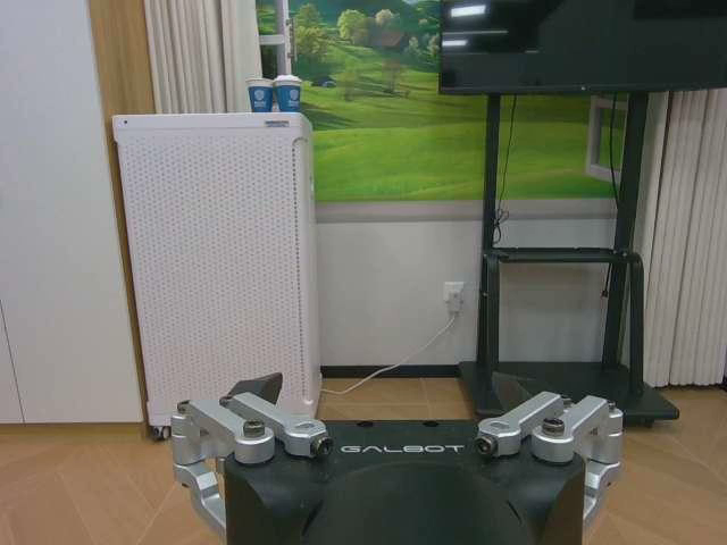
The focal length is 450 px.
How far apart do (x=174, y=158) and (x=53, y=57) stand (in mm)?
420

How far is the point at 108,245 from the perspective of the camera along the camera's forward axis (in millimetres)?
1375

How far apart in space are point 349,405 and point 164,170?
1.08 meters

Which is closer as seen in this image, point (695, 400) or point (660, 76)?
point (660, 76)

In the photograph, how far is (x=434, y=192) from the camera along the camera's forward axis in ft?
5.98

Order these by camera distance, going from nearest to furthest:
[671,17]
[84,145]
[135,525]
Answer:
[135,525]
[84,145]
[671,17]

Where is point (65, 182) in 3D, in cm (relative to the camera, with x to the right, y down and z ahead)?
(-89.8, -28.9, 133.4)

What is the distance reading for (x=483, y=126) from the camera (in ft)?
5.78

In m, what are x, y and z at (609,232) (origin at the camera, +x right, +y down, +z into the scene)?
(1.018, -0.193, 1.853)

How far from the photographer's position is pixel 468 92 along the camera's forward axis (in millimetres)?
1502

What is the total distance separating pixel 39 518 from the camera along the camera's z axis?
1188 millimetres

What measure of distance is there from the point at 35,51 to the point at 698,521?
2200 mm

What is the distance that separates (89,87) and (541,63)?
1.40m

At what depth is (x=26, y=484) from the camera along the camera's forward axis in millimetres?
1320

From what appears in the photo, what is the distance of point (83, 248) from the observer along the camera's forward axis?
1377mm

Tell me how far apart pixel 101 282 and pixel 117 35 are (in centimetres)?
76.8

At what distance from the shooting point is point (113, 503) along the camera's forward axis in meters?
1.24

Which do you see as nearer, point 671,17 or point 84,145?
point 84,145

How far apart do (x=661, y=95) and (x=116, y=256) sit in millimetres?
1956

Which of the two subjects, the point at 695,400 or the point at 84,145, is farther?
the point at 695,400

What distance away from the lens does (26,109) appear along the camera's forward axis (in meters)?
1.29

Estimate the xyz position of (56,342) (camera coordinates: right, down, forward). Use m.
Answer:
(-1.003, 0.208, 1.446)

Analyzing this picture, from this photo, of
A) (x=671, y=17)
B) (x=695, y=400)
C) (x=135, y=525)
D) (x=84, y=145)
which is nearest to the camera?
(x=135, y=525)
